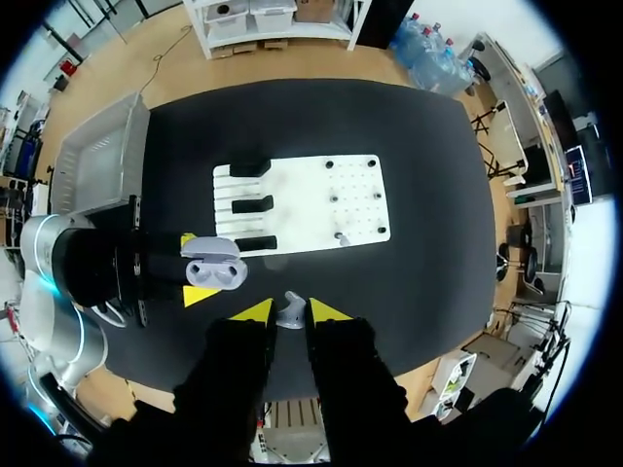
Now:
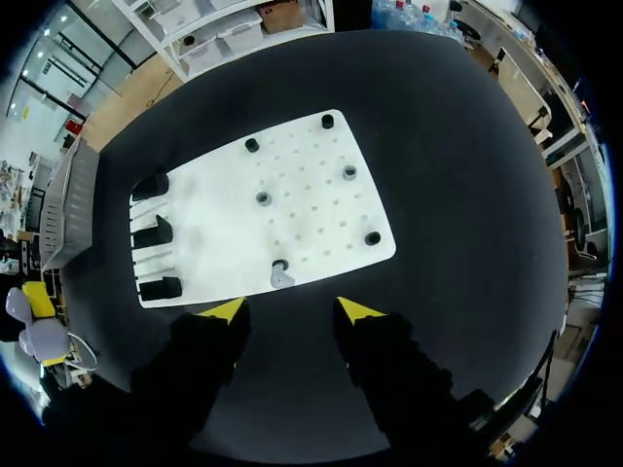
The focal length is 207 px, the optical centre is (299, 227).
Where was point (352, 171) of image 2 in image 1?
[379, 196]
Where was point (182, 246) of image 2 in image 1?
[273, 216]
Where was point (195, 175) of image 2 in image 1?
[285, 170]
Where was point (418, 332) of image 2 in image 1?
[395, 282]
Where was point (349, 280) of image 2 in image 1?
[367, 248]
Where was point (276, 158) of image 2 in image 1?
[341, 176]
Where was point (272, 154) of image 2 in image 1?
[339, 173]
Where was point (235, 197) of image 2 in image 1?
[315, 193]
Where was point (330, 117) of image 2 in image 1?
[374, 162]
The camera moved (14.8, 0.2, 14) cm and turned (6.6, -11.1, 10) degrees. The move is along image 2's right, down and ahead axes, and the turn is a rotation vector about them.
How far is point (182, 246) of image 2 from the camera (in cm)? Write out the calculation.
Match in image 1: (273, 216)
Lens distortion: too large to triangulate
Estimated depth ≈ 19.5 cm
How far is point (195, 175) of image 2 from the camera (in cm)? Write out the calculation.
Match in image 1: (285, 170)
Lens distortion: too large to triangulate
Estimated depth ≈ 20.6 cm
